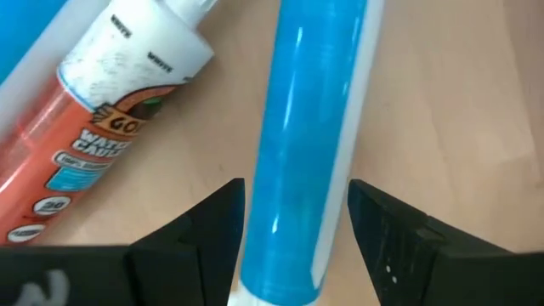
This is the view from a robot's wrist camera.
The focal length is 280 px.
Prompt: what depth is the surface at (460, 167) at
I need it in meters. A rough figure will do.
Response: Somewhere near 0.17 m.

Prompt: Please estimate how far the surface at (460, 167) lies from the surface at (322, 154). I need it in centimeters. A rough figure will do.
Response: Straight line: 10 cm.

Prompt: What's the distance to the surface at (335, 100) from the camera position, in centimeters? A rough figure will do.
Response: The camera is 13 cm from the surface at (335, 100).

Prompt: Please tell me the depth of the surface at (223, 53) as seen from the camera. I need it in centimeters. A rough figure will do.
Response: Estimated at 16 cm.

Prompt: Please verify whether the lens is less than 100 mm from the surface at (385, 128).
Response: No

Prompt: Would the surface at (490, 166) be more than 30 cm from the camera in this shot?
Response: No

